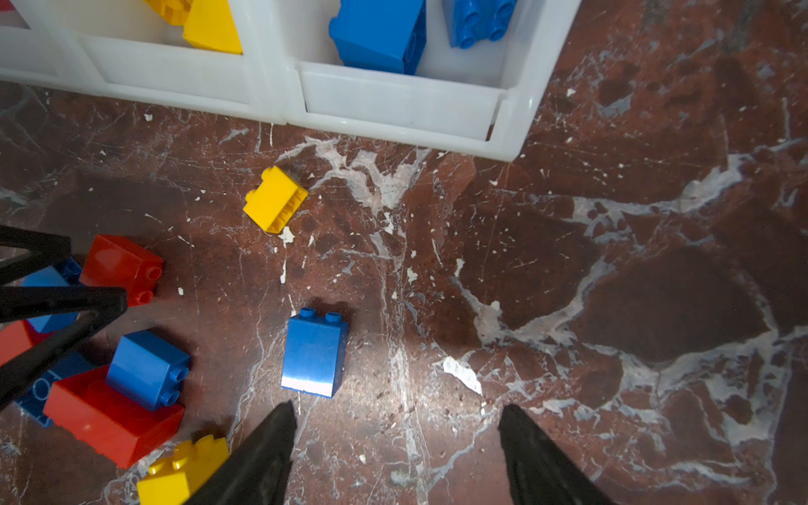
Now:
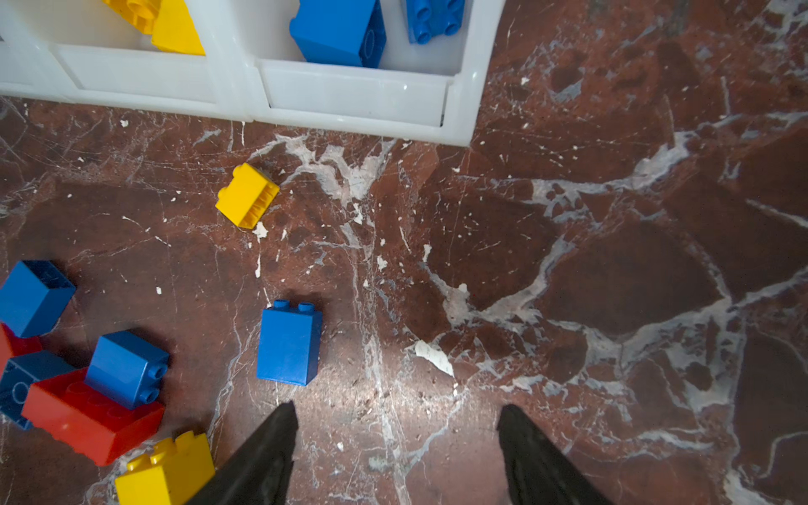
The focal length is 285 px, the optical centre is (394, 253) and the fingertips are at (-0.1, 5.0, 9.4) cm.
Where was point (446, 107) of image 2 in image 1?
[496, 121]
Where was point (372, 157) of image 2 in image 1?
[405, 165]
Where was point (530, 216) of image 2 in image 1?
[570, 234]
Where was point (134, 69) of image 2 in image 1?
[166, 65]
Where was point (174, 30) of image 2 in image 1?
[209, 26]
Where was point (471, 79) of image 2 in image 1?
[527, 94]
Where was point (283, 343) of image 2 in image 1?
[310, 353]
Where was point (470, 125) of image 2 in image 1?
[519, 141]
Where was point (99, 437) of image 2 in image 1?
[121, 441]
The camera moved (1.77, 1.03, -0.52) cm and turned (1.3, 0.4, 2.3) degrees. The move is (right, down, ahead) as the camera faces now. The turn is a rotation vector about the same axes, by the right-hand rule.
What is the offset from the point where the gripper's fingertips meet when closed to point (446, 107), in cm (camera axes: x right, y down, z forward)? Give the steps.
Match in image 1: (496, 121)
Lens distortion: small
Without the rotation = (496, 121) rotated by (-1.3, -0.4, -2.3) degrees = (488, 125)
Parallax in x = 488 − 446 = 42 px
Pixels from centre = 488 − 394 = 94 px
Depth = (focal length × move right − pixels from centre × move ahead) ÷ parallax = (285 × 1.77 − 94 × (-0.52)) ÷ 42 = (504.45 − (-48.88)) ÷ 42 = 553.33 ÷ 42 = 13.2 cm
Right of the camera ≈ 2.4 cm
Down from the camera ≈ -6.4 cm
From the fingertips = (right, down, depth) − fingertips = (2.4, -6.4, 13.2) − (-0.1, 5.0, 9.4) = (2.5, -11.4, 3.8) cm
Between the fingers? no
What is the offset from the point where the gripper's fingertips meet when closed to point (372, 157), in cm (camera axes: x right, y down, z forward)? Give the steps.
Match in image 1: (405, 165)
Lens distortion: small
Without the rotation = (405, 165) rotated by (-1.3, -0.4, -2.3) degrees = (400, 172)
Parallax in x = 400 − 372 = 28 px
Pixels from centre = 400 − 394 = 6 px
Depth = (focal length × move right − pixels from centre × move ahead) ÷ parallax = (285 × 1.77 − 6 × (-0.52)) ÷ 28 = (504.45 − (-3.12)) ÷ 28 = 507.57 ÷ 28 = 18.1 cm
Right of the camera ≈ -1.4 cm
Down from the camera ≈ -5.7 cm
From the fingertips = (right, down, depth) − fingertips = (-1.4, -5.7, 18.1) − (-0.1, 5.0, 9.4) = (-1.3, -10.7, 8.7) cm
Between the fingers? no
